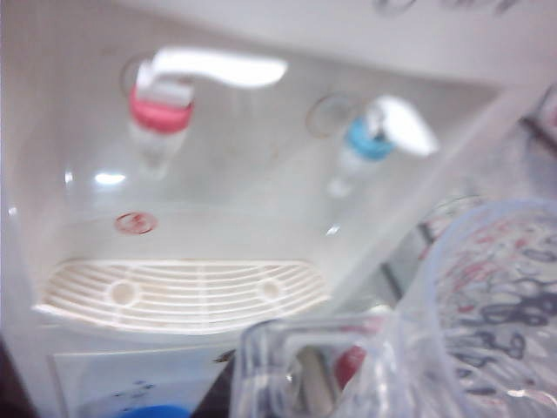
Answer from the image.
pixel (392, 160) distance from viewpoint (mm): 262
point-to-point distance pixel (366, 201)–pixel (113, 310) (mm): 203
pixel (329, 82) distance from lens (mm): 220
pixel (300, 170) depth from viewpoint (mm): 272
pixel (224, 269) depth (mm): 345
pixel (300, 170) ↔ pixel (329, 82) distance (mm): 69
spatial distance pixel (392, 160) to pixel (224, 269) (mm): 172
